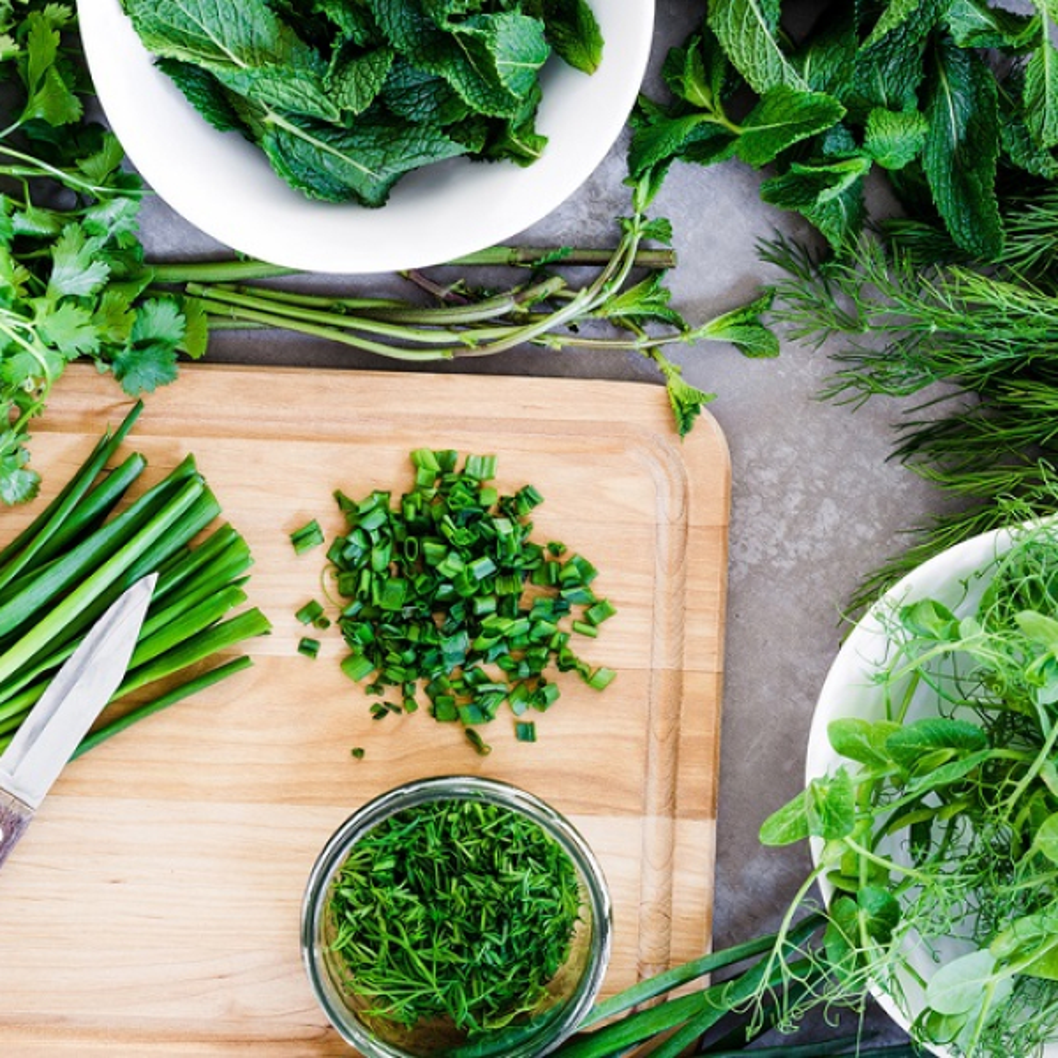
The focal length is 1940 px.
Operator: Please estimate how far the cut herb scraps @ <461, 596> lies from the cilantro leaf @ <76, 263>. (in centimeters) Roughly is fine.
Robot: 15
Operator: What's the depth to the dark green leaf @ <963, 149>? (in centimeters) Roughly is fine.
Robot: 57
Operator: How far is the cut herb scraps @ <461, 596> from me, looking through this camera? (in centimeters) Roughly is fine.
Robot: 59
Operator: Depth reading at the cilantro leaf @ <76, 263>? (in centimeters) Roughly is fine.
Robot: 56
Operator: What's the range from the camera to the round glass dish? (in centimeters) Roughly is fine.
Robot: 59
